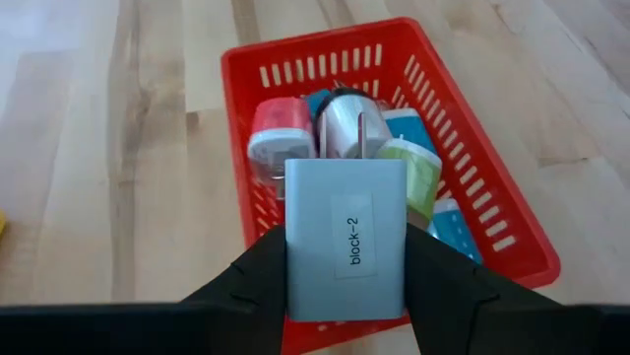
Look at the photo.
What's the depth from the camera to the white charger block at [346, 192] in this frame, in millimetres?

87 mm

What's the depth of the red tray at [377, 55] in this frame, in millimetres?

181 mm

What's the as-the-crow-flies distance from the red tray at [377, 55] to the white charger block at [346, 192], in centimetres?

12.3 cm

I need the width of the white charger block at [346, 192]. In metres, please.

0.032 m

